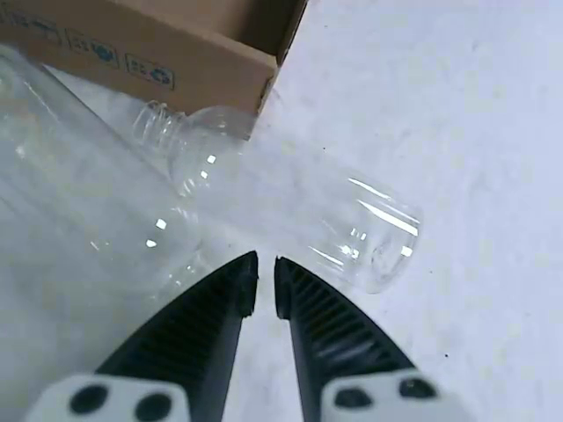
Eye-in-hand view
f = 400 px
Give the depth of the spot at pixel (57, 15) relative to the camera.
The camera is 142 millimeters from the spot at pixel (57, 15).

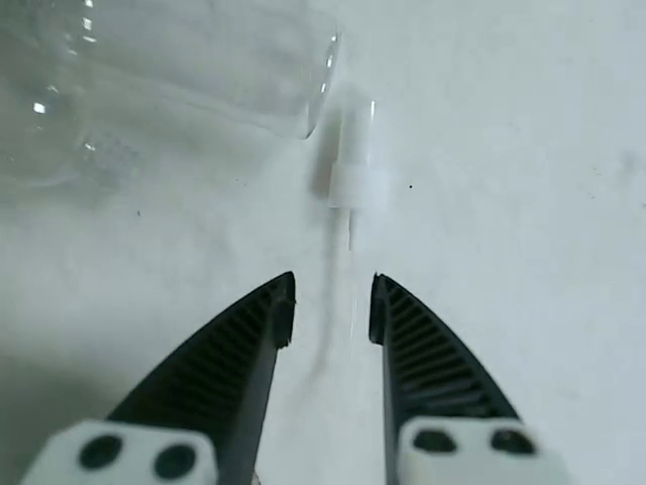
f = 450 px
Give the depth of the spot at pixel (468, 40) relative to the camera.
The camera is 196 millimeters from the spot at pixel (468, 40).

